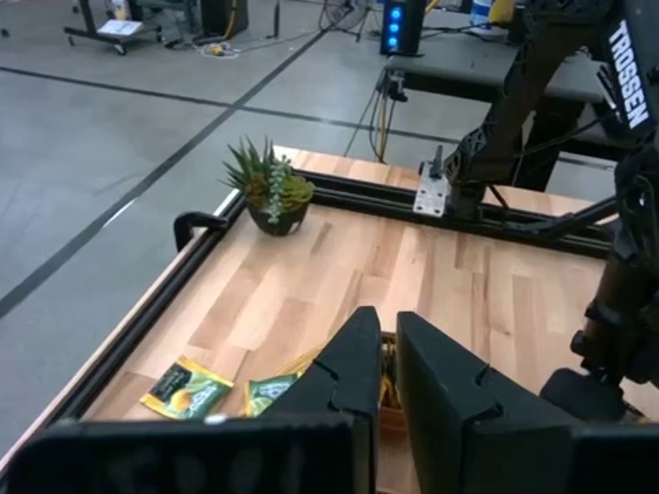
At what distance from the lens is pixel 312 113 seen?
314.3cm

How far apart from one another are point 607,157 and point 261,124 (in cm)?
238.5

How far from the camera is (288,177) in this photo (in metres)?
0.69

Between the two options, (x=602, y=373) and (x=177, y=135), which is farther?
(x=177, y=135)

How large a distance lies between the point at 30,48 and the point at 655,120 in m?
4.90

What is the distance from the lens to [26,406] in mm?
1405

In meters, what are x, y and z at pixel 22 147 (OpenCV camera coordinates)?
(-1.774, -0.576, 2.651)

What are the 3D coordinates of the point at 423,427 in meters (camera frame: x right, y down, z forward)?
(0.017, 0.033, 0.080)

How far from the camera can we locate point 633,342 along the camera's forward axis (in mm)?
360

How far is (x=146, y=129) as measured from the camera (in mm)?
2875

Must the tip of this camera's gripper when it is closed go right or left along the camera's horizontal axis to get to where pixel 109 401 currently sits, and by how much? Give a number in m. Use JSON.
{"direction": "left", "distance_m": 0.251}

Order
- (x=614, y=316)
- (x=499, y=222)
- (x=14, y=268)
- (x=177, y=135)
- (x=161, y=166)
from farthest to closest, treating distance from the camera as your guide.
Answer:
(x=177, y=135)
(x=161, y=166)
(x=14, y=268)
(x=499, y=222)
(x=614, y=316)

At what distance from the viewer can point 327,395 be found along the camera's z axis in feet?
0.21

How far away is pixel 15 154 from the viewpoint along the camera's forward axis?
2.60 meters

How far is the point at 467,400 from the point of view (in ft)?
0.21

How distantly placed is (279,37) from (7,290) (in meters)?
3.64

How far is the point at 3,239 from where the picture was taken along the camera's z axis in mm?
2024

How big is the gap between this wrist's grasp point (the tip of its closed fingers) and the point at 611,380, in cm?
37.3

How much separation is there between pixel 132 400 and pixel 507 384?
50.2 centimetres

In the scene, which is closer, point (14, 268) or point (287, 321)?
point (287, 321)

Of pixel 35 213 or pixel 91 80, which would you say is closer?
pixel 35 213

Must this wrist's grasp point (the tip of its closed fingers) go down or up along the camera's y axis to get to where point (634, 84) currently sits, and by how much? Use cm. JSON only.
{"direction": "up", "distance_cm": 14.9}

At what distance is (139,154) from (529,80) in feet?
8.30

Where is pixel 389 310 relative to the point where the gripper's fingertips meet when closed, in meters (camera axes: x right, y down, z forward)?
(0.065, 0.066, 0.488)

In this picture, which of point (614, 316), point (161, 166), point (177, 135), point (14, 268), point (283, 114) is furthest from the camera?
point (283, 114)

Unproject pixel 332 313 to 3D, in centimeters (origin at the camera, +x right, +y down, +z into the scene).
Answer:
(0.5, 8.8, 59.0)

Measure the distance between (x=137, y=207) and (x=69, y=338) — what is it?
808mm
